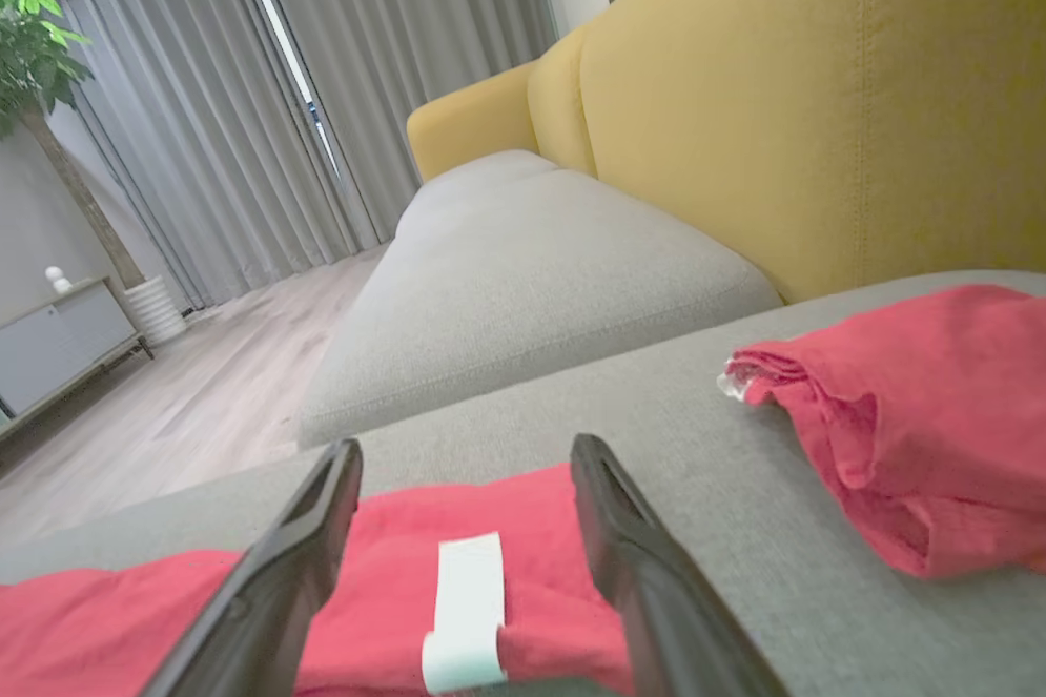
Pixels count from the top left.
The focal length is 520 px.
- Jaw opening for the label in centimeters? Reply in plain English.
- To fit around the label, the fingers should spread 2.5 cm.
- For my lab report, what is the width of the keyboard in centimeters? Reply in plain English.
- This photo doesn't show any keyboard.
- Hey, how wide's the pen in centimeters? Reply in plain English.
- I can't tell, because I don't see any pen.
